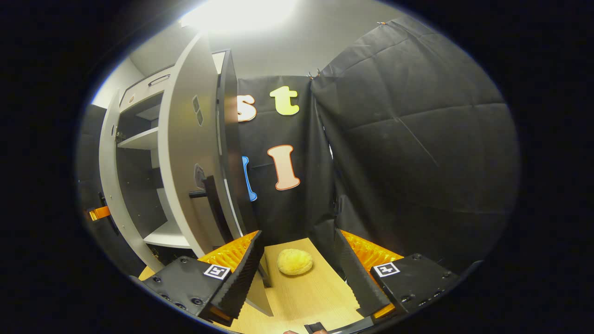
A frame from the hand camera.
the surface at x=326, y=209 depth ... 1.016 metres
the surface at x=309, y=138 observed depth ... 1.049 metres
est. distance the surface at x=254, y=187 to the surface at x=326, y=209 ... 0.528 metres
